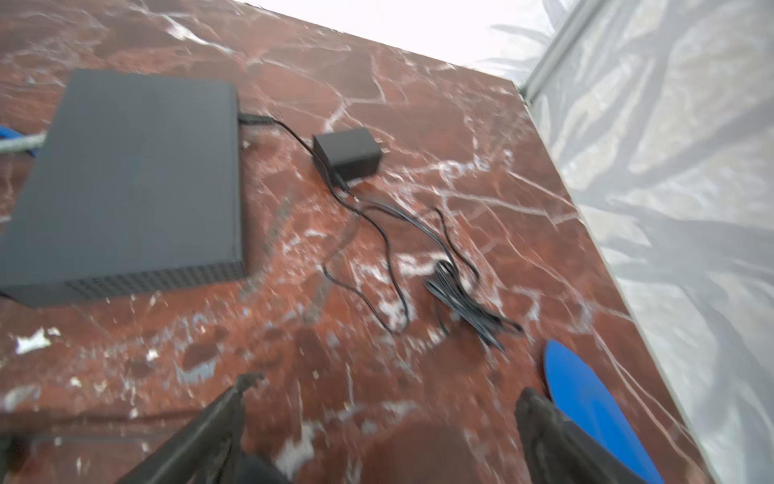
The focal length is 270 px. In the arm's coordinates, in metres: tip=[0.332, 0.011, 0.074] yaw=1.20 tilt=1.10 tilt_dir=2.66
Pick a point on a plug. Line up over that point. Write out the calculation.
Plug: pixel (348, 152)
Going straight down, the gripper lands at: (348, 419)
Offset right in the image ≈ -0.013 m
Offset up in the image ≈ 0.169 m
Image right, in the arm's axes = (cos(yaw), sin(yaw)) = (cos(1.20), sin(1.20)) = (0.362, 0.932)
Image up, in the arm's axes = (-sin(yaw), cos(yaw)) = (-0.932, 0.362)
Move = offset right · image right + offset up · image up = -0.013 · (0.362, 0.932) + 0.169 · (-0.932, 0.362) = (-0.162, 0.049) m
Target = tip + move = (0.332, 0.011) + (-0.162, 0.049) = (0.170, 0.060) m
Distance to move = √((-0.162)² + 0.049²) = 0.169 m
Lined up before moving (within 0.02 m)? 0.169 ≥ 0.02, so no
